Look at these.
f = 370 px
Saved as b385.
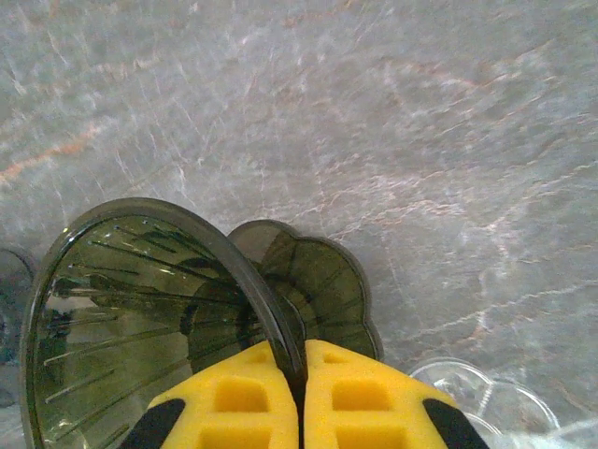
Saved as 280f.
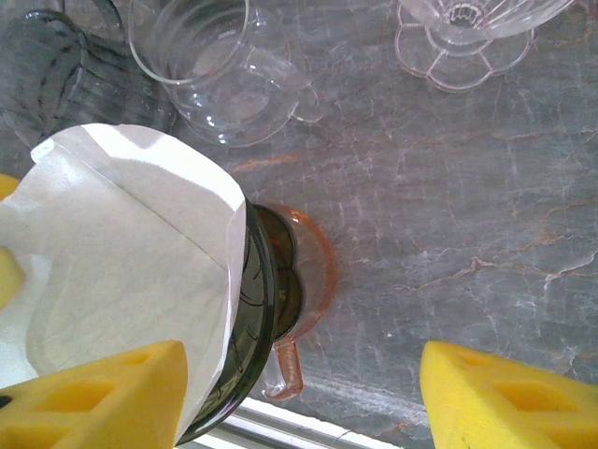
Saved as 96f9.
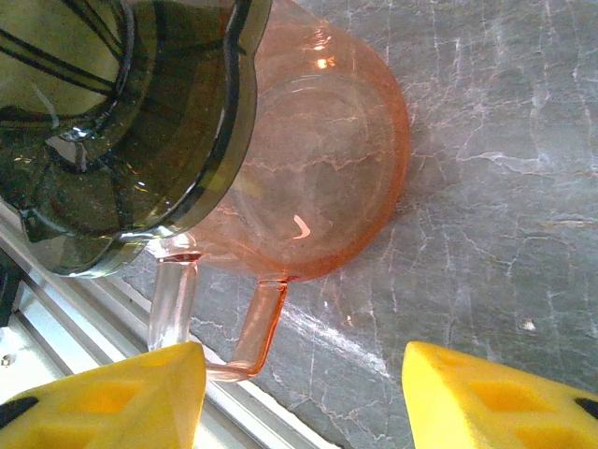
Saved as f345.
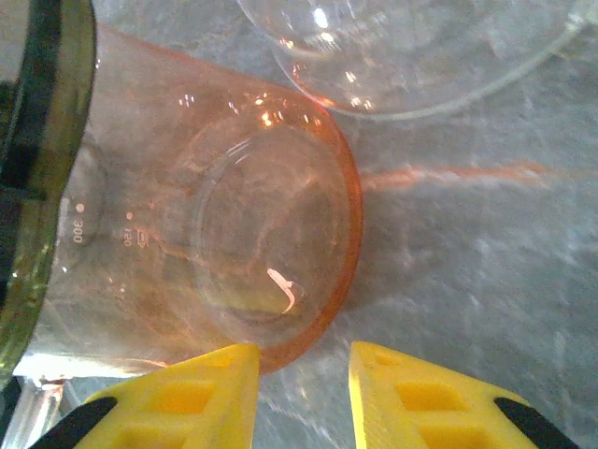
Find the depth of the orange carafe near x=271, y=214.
13 cm
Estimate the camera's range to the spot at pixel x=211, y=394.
7 cm
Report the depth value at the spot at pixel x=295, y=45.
15 cm
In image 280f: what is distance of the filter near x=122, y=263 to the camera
12 cm
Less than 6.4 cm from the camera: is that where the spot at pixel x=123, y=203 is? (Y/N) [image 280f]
N
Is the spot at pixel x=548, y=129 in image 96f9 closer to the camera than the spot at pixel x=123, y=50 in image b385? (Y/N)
Y
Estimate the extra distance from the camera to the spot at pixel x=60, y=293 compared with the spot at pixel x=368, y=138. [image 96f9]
12 cm
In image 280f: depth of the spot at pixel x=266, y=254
13 cm
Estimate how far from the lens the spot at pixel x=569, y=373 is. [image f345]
8 cm
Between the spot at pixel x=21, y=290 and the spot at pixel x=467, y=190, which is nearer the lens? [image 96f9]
the spot at pixel x=467, y=190
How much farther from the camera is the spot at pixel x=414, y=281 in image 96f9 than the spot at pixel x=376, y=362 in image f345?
6 cm
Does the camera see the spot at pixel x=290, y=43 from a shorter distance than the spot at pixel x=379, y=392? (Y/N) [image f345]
N
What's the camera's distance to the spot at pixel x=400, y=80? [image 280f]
28 cm
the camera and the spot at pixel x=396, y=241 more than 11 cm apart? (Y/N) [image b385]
Y
